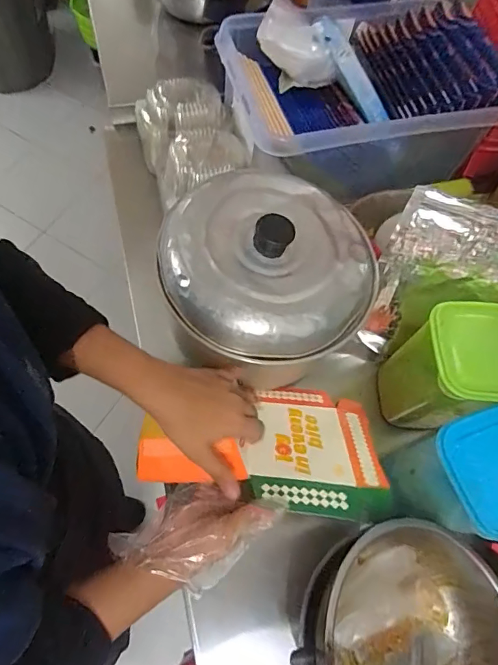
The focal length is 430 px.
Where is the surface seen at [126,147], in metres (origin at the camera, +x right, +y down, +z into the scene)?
(-0.201, -0.299, 0.701)

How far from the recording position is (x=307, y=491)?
0.410 metres

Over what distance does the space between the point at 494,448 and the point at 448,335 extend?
107 mm

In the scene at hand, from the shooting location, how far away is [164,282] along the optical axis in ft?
1.379

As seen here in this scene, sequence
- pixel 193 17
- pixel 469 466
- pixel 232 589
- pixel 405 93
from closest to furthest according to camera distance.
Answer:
1. pixel 469 466
2. pixel 405 93
3. pixel 232 589
4. pixel 193 17

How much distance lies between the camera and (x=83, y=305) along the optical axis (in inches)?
14.85

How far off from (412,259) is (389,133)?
191 millimetres

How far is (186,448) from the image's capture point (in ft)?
1.201

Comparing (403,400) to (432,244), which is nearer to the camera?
(432,244)

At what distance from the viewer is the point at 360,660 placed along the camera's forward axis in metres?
0.389

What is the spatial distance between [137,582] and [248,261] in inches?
12.09

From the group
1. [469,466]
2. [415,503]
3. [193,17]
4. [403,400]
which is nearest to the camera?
[469,466]

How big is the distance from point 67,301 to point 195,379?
13.3cm

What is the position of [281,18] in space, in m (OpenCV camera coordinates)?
(0.038, -0.400, 0.578)

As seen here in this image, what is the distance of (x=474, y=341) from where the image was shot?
425 mm

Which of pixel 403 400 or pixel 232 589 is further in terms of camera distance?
pixel 232 589

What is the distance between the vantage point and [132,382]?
35.6cm

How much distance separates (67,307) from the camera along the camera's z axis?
1.224ft

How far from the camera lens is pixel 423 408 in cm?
49.7

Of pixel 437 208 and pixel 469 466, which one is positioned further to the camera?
pixel 437 208

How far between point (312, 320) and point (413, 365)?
169 millimetres

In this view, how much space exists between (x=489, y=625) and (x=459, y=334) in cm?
26.9

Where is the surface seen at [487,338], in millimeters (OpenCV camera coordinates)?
(222, 7, 428)
